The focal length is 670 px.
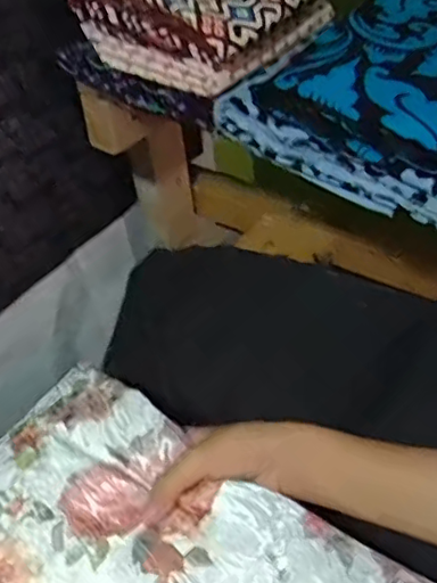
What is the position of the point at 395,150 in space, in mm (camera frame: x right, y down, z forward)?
(116, -92, 426)

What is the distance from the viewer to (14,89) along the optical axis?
0.663 metres

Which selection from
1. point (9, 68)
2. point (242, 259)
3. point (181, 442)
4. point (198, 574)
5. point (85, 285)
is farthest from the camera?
point (85, 285)

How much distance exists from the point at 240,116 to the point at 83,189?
1.140ft

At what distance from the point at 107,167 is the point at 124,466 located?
424 millimetres

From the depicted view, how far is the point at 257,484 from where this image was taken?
1.508ft

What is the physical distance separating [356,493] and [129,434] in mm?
159

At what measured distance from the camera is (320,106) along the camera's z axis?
1.439 feet

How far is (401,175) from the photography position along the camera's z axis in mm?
437

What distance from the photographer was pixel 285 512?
43.9 cm

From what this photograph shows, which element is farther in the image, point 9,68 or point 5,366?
point 5,366

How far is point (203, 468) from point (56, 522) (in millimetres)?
99

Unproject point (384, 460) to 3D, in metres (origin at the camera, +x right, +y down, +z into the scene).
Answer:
(0.109, 0.110, 0.444)

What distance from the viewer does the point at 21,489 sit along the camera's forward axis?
0.467 metres

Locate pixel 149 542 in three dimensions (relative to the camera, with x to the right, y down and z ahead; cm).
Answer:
(-4.3, 15.8, 44.3)

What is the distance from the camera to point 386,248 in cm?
70.8

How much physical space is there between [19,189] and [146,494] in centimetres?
38.4

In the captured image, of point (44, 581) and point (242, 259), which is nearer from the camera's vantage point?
point (44, 581)

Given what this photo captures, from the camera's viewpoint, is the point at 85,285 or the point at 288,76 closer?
the point at 288,76

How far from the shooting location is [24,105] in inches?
26.71

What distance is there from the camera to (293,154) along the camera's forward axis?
473 millimetres

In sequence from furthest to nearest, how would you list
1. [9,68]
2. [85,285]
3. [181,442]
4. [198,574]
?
[85,285], [9,68], [181,442], [198,574]

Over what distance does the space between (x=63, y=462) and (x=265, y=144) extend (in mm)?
264
